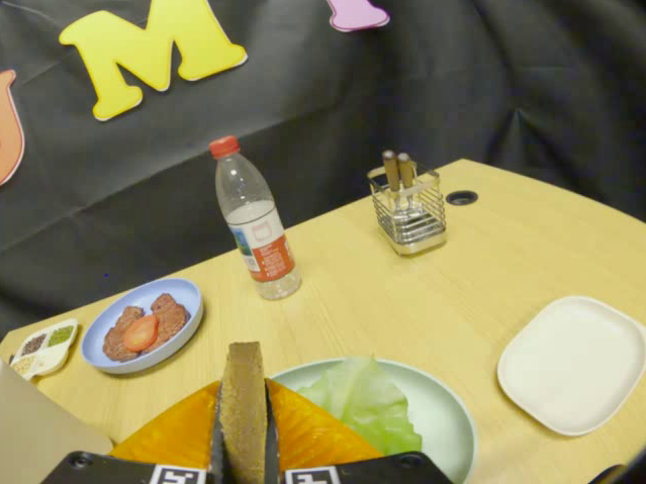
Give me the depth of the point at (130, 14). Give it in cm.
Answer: The camera is 43.4 centimetres from the point at (130, 14).
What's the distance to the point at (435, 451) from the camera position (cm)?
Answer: It's about 16.6 centimetres away.
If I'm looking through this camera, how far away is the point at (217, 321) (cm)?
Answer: 40.3 centimetres from the camera.
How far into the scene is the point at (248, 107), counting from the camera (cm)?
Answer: Approximately 61.4 centimetres.
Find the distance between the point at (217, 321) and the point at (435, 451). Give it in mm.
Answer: Just about 328 millimetres.
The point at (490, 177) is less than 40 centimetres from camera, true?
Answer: no
